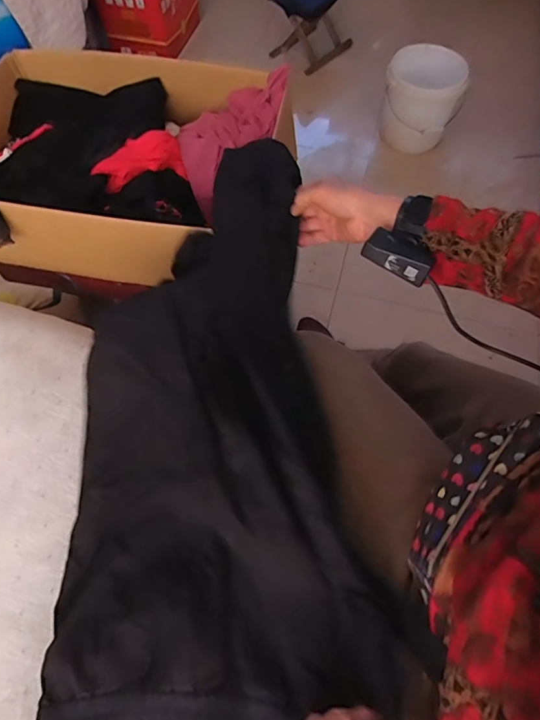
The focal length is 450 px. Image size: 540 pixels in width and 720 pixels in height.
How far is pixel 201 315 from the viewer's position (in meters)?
0.491

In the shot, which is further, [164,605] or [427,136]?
[427,136]

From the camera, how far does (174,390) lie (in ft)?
1.578

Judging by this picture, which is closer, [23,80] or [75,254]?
[75,254]

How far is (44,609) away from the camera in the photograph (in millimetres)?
478

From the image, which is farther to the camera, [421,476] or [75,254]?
[75,254]

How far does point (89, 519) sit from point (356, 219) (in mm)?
428

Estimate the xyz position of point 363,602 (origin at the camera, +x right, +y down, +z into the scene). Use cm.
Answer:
(7.8, 20.0, 39.1)

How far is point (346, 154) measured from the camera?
1531 mm

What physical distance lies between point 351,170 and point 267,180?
1160mm

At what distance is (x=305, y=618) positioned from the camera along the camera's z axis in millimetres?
426

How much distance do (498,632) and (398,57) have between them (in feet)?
5.077

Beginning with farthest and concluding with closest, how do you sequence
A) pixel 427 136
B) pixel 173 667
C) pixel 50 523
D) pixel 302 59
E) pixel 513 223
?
pixel 302 59 → pixel 427 136 → pixel 50 523 → pixel 173 667 → pixel 513 223

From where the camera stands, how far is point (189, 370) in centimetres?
47.1

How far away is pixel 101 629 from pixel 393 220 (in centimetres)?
49.6

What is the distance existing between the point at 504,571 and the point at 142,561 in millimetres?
341

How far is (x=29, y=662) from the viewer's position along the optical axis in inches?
18.01

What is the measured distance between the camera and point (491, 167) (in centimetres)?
146.7

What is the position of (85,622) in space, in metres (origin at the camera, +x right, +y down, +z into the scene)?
(-0.177, 0.250, 0.456)

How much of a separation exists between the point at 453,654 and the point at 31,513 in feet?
1.422

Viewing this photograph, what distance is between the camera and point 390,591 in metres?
0.398

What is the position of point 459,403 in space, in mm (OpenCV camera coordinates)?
(260, 57, 619)

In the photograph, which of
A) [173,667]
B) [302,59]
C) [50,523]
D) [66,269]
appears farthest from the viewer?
[302,59]
